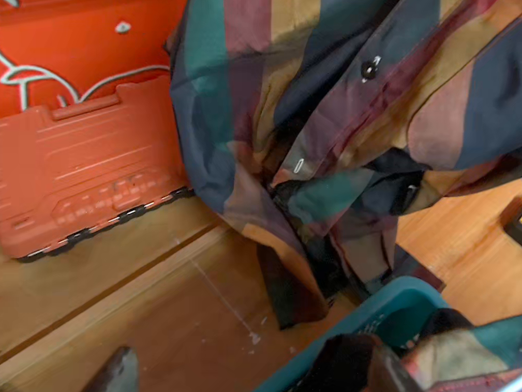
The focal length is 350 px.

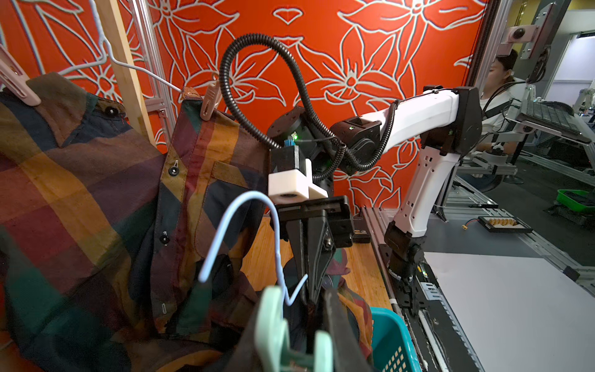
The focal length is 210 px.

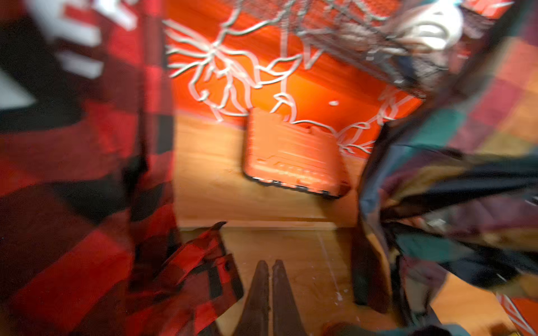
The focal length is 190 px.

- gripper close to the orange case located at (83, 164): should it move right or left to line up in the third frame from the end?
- Left.
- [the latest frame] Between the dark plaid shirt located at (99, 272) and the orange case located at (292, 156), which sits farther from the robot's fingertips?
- The orange case.
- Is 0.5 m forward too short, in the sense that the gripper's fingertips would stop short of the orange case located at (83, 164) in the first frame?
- No.
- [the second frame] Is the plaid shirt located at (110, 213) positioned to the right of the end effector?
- No.
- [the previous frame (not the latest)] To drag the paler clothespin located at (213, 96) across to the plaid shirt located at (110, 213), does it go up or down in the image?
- Down.
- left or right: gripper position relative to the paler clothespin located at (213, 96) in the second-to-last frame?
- Right.
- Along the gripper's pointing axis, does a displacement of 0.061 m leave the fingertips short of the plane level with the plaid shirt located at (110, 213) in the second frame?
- Yes.
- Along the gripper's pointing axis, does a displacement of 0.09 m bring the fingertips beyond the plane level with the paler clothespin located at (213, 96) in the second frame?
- No.
